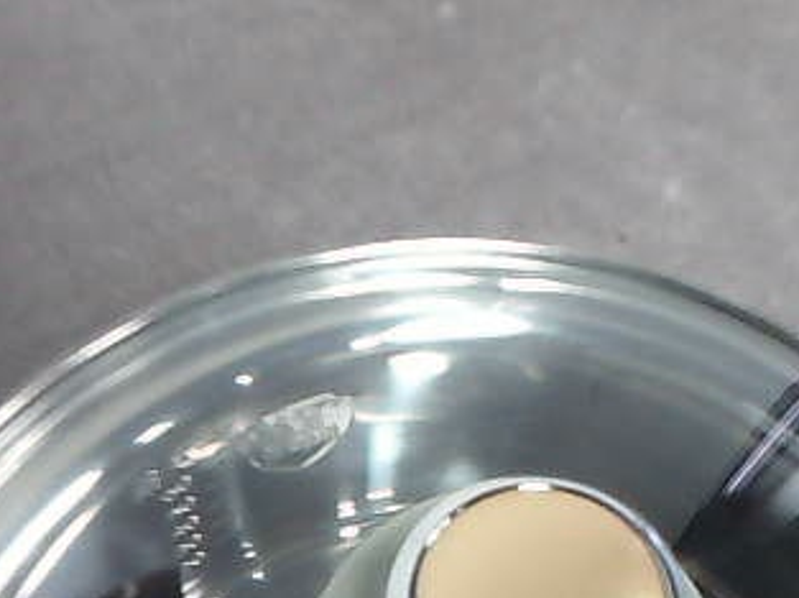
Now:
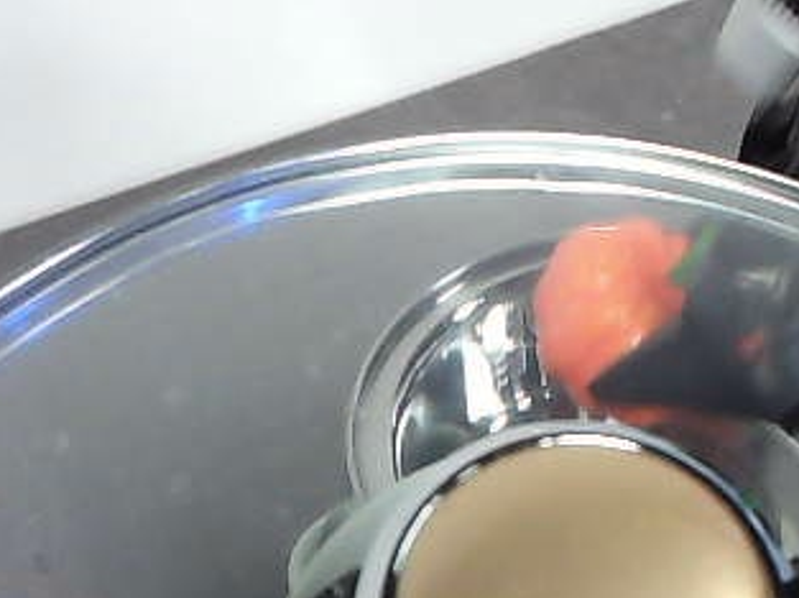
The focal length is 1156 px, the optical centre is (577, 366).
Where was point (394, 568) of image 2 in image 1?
moved
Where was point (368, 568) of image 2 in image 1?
moved
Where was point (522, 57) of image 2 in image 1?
out of view
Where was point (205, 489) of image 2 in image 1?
out of view
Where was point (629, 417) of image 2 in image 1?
out of view
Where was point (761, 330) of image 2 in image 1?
out of view
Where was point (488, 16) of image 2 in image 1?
out of view
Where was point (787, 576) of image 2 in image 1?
on the gripper
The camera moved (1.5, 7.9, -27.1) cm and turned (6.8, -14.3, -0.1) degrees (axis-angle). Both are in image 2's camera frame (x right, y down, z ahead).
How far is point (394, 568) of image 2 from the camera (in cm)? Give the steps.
Match in image 1: it moved, so can't triangulate
Depth by eye ≈ 11.1 cm
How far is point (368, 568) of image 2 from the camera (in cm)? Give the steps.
Match in image 1: it moved, so can't triangulate
Depth by eye ≈ 11.5 cm
